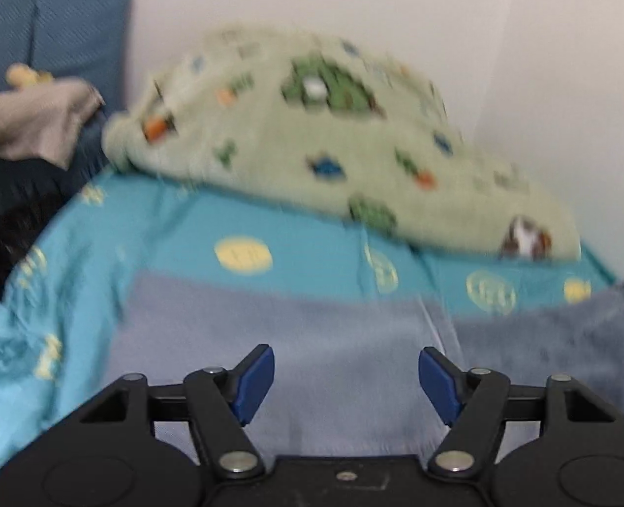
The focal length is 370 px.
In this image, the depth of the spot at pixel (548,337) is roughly 33.4 centimetres.
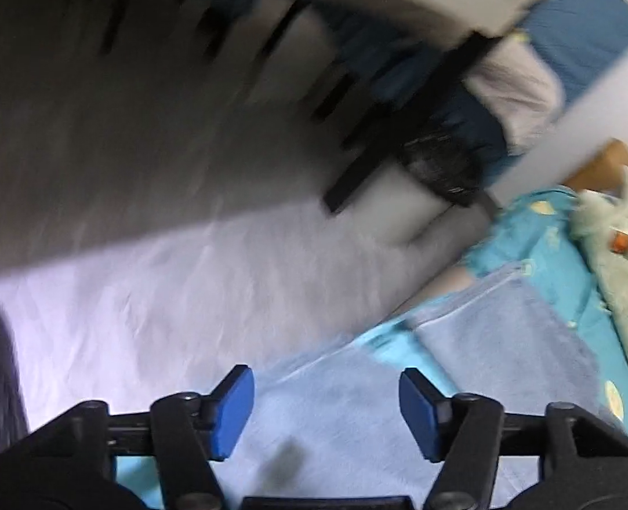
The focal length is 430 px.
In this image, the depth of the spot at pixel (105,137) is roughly 75.0 centimetres.
